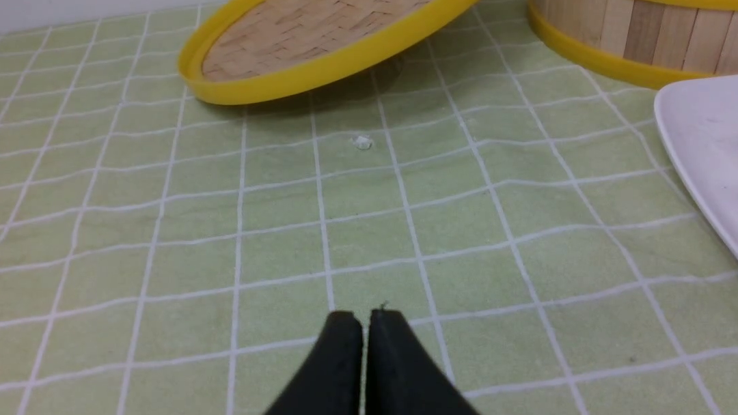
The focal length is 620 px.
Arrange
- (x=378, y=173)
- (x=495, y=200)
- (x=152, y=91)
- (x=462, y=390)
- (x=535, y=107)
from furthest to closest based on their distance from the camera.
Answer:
(x=152, y=91), (x=535, y=107), (x=378, y=173), (x=495, y=200), (x=462, y=390)

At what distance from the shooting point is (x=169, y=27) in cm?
57.3

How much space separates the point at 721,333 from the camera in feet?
0.89

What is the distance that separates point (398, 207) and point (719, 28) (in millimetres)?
222

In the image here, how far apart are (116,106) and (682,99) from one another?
39.4 cm

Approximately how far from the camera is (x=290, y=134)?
0.42 metres

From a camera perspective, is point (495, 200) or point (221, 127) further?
point (221, 127)

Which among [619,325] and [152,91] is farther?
[152,91]

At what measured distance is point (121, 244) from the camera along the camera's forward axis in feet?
1.17

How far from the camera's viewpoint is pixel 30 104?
49.2 centimetres

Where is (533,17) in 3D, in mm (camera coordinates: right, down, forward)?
(129, -150, 491)

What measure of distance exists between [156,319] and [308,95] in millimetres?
214

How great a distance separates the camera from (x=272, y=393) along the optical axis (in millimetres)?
272

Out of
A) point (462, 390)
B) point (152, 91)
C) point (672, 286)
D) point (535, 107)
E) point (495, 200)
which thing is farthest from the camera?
point (152, 91)

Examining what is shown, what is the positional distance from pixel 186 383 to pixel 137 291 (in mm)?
69

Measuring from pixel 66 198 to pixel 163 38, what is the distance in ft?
0.72

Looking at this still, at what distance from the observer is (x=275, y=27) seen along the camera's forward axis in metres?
0.53

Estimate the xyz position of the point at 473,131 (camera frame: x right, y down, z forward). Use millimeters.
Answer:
(67, -49, 399)

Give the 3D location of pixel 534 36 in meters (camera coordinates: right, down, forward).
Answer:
(0.129, -0.134, 0.487)

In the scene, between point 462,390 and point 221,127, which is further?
point 221,127

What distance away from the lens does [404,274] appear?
31.6 centimetres

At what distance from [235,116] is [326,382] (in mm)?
382

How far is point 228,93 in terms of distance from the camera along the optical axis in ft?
1.32
